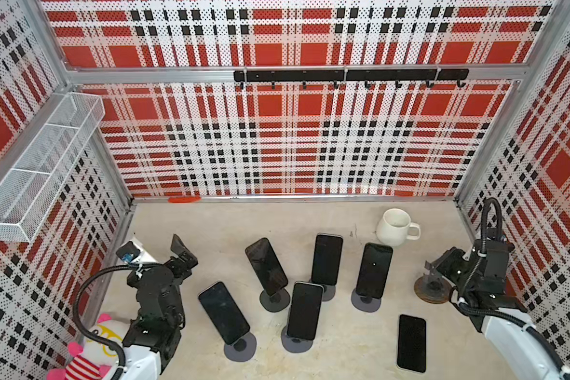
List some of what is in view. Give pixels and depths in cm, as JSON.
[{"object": "purple stand", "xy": [363, 303], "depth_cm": 97.3}, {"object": "white wire mesh basket", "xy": [16, 209], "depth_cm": 69.5}, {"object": "black hook rail", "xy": [304, 76], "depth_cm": 89.0}]
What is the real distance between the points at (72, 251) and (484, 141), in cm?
124.6
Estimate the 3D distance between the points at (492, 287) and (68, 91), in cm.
106.2
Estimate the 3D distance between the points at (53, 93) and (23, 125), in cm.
14.4
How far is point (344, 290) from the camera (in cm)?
102.6
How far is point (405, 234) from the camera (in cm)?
109.0
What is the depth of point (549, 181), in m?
0.872
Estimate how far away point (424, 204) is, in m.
1.237
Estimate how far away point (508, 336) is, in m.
0.543
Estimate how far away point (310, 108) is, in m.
1.024
